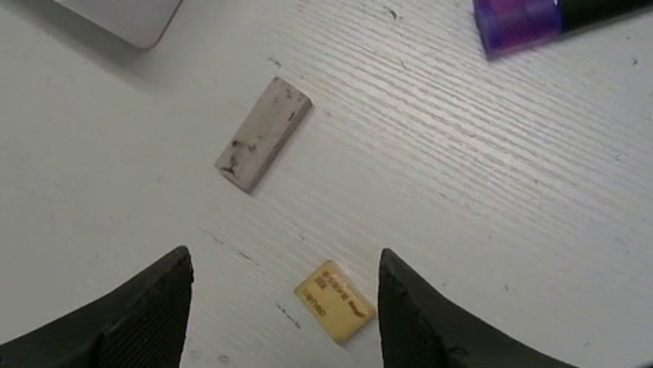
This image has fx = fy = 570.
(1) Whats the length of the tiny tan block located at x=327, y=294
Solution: 1.2 in.
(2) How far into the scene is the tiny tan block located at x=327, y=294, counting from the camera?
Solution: 10.2 in.
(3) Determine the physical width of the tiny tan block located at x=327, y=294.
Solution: 0.8 in.
